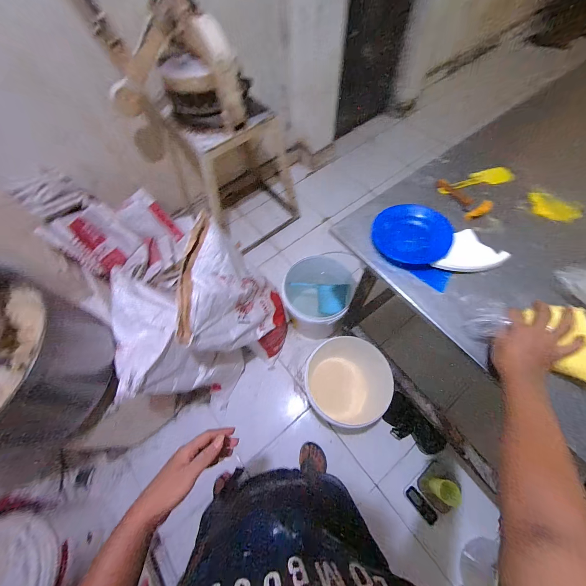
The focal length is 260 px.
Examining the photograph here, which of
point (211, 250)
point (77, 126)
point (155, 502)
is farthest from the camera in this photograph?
point (77, 126)

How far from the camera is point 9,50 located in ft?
2.874

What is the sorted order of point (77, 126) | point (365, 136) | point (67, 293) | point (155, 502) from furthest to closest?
point (365, 136) > point (77, 126) > point (67, 293) > point (155, 502)

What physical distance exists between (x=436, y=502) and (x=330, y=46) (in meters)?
2.230

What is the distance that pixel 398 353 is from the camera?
112.8cm

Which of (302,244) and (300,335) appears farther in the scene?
(302,244)

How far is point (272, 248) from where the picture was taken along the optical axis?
1.639 m

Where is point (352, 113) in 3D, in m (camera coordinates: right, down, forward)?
(0.445, -1.338, 1.923)

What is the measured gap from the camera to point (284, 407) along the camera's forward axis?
1.249 metres

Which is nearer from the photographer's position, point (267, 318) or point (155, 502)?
point (155, 502)

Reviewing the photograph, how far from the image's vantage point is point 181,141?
1284 millimetres

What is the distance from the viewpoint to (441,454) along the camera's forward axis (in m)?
1.048

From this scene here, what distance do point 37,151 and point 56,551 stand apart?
135.9 cm

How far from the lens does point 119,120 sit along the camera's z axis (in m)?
1.121

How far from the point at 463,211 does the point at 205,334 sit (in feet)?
2.562

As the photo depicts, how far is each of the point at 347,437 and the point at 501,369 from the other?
0.931 meters

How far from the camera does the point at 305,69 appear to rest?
1454 mm

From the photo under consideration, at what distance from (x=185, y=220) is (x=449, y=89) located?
213.4cm

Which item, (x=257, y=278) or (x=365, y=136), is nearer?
(x=257, y=278)

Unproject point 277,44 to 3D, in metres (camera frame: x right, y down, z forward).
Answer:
(-0.083, -1.296, 1.344)

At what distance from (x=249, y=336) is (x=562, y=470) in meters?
0.854

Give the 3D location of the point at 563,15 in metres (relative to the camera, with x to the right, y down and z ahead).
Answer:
(1.585, -1.623, 1.507)

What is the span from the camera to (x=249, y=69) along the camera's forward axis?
1.375m
